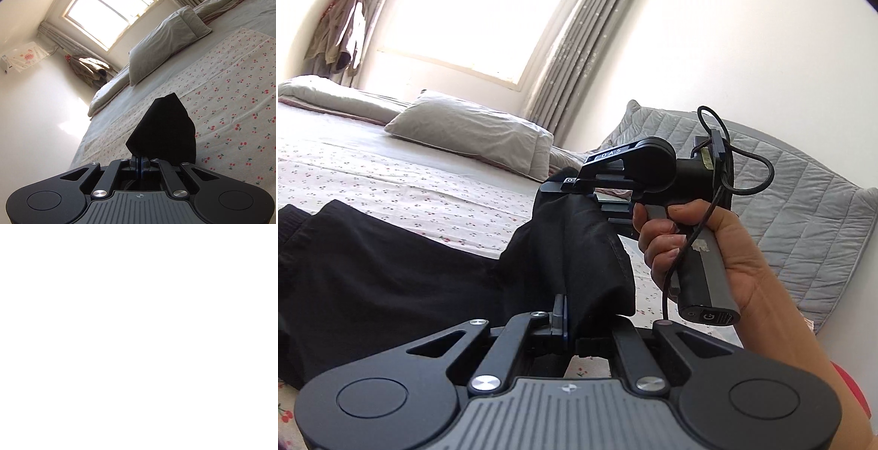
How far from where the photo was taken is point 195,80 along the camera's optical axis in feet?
1.459

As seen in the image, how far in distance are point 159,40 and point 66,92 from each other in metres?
1.861

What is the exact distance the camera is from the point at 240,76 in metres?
0.281

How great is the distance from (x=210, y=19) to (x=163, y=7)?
1.617m

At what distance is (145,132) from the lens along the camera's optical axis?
15.2 centimetres

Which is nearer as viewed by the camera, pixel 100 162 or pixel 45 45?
pixel 100 162

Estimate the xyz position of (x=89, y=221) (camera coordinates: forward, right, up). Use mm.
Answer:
(36, -19, -40)

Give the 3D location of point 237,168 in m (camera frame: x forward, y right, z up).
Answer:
(0.169, 0.164, -0.091)

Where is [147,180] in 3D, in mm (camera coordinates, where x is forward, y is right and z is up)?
(89, 7, -48)

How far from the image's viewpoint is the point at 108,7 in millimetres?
1954

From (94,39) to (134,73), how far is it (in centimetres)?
198.5

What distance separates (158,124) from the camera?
15.4 cm

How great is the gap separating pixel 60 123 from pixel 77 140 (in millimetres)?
346

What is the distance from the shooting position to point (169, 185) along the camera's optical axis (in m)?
0.059

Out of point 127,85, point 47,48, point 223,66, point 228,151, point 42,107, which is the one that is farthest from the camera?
point 47,48

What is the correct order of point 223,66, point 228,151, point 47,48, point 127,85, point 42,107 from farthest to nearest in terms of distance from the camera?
point 47,48 → point 42,107 → point 127,85 → point 223,66 → point 228,151

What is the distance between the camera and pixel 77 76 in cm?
248.8

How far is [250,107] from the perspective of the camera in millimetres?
214

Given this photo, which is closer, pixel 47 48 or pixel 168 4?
pixel 168 4

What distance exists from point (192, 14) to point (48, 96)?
2059mm

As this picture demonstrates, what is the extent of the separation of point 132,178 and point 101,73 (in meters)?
2.540

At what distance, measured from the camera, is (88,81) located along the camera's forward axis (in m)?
2.472

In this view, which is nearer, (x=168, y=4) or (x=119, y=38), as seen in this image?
(x=168, y=4)
